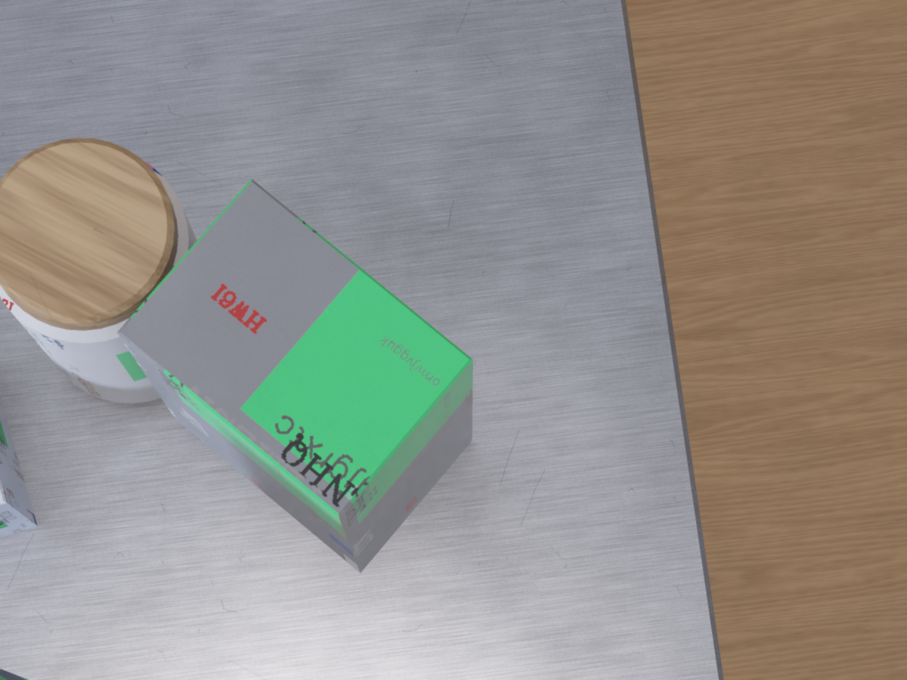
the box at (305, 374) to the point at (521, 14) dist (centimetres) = 24
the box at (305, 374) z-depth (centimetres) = 78
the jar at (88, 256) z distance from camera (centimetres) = 80
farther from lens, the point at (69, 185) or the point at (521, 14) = point at (521, 14)
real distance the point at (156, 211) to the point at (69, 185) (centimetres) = 3
